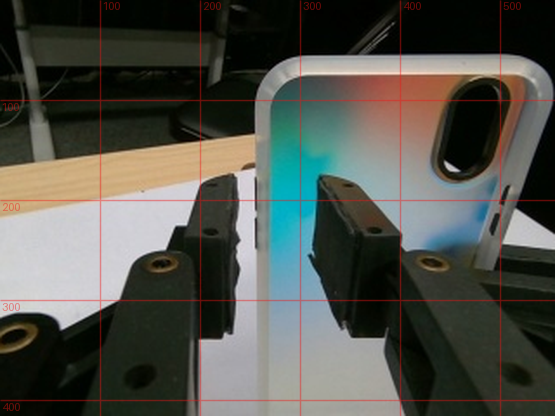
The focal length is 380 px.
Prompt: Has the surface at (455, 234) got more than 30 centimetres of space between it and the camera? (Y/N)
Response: N

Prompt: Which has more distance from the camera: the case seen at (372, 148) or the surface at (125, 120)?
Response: The surface at (125, 120)

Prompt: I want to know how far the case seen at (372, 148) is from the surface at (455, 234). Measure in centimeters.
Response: Approximately 4.2 centimetres

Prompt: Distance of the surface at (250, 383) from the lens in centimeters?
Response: Approximately 22.5 centimetres

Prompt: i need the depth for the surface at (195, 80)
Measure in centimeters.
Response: Approximately 207.3 centimetres

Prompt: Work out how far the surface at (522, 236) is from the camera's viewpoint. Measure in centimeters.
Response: Approximately 41.7 centimetres

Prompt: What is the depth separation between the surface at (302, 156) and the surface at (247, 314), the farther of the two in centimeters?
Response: Approximately 15.5 centimetres

